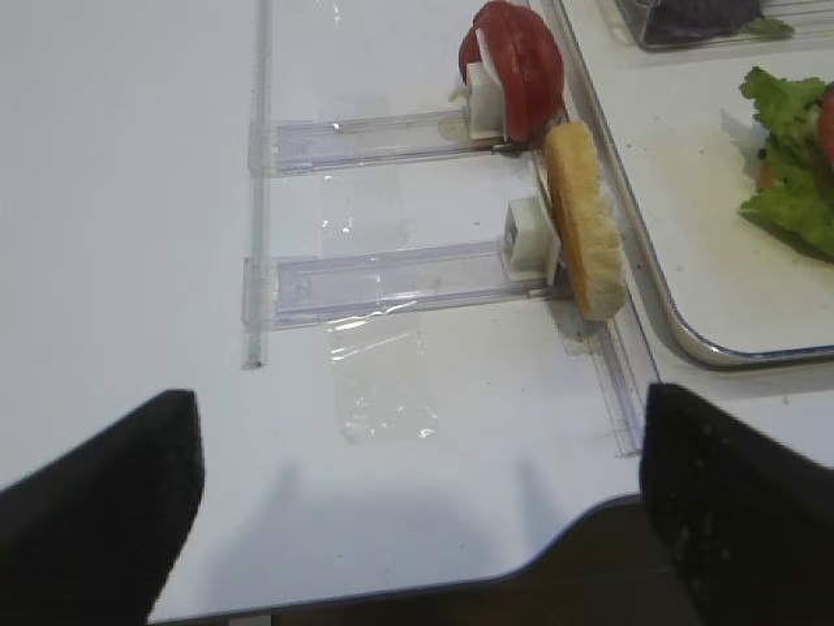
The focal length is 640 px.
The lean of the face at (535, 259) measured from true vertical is 1 degree.
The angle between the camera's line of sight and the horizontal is 60 degrees.
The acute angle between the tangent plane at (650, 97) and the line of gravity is 90 degrees.
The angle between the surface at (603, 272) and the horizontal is 68 degrees.
